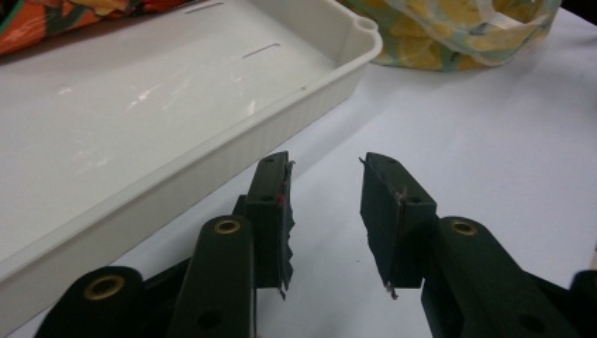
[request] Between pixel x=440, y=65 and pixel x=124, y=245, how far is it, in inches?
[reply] 9.6 inches
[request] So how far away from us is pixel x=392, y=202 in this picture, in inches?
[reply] 3.1 inches
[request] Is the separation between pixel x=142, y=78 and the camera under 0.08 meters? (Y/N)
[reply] N
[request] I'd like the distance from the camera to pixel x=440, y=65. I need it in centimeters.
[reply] 24.0 centimeters
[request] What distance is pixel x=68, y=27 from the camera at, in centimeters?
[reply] 17.1 centimeters
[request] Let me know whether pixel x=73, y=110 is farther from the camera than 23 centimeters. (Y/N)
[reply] N
